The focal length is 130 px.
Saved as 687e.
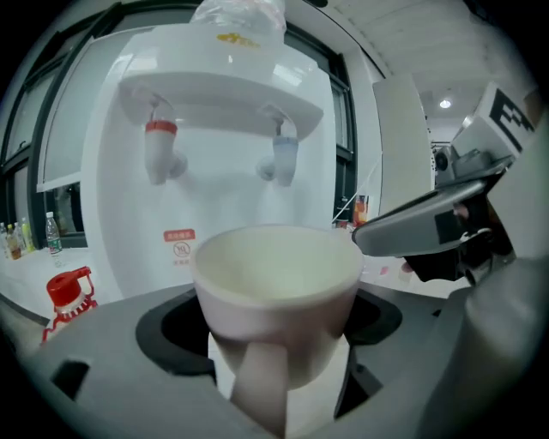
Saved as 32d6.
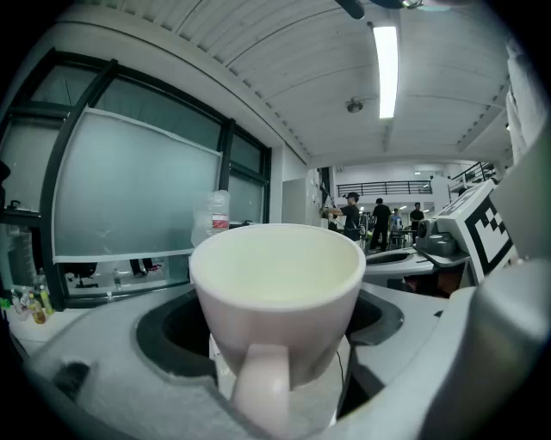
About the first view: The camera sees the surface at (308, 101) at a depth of 0.122 metres.
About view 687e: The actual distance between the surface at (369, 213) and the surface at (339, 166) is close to 0.583 metres.
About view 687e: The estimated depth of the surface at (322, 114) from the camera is 0.135 metres.
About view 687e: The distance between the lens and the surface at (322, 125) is 0.141 metres.
